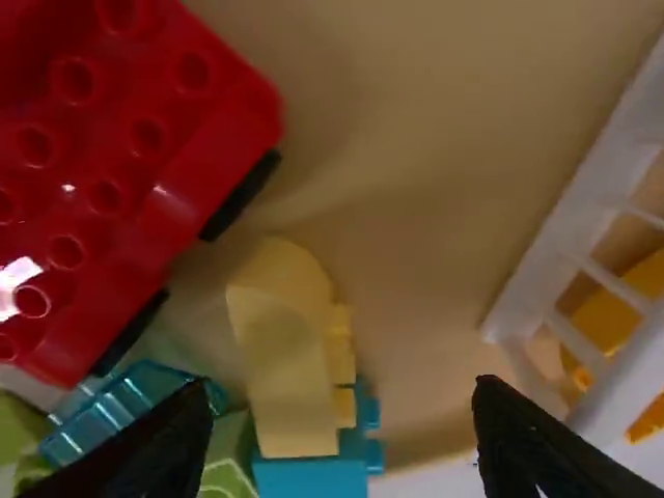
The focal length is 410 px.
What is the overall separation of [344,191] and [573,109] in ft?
0.197

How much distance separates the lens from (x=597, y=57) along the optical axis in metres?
0.095

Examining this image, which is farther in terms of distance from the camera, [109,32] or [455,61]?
[455,61]

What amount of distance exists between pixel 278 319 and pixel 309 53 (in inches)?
2.47

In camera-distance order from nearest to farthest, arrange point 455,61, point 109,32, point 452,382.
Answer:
point 109,32, point 455,61, point 452,382

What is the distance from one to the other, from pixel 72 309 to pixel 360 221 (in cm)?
7.2

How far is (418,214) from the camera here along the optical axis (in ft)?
0.360

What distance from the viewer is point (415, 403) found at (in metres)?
0.133

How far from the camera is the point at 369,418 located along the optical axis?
0.119 m

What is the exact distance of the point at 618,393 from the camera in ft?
0.256

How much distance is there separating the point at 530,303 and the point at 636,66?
64 millimetres

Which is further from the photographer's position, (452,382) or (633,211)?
(452,382)

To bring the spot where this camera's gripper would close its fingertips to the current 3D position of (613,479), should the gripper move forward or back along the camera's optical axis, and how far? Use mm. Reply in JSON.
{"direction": "back", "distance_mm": 41}

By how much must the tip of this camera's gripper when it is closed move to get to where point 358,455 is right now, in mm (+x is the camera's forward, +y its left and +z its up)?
(9, -4, -18)

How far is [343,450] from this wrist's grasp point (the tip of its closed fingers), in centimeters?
2.0

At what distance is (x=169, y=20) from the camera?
7.8cm

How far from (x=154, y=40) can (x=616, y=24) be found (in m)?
0.101

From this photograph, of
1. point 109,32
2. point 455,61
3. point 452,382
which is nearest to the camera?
point 109,32

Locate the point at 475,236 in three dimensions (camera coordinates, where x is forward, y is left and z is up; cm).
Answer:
(11.2, -3.7, 0.5)

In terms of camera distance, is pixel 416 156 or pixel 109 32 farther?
pixel 416 156

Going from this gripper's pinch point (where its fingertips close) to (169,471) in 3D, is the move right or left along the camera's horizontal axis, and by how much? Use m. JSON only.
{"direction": "left", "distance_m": 0.033}

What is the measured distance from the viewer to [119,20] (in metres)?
0.076

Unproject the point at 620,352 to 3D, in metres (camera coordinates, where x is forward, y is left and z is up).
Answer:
(0.078, -0.055, -0.019)

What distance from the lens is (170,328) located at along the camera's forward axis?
12.4 centimetres

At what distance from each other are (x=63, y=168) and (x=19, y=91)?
1.6 centimetres

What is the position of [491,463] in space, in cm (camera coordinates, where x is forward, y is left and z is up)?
(8.5, -3.2, -4.4)

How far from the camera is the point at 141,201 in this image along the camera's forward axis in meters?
0.087
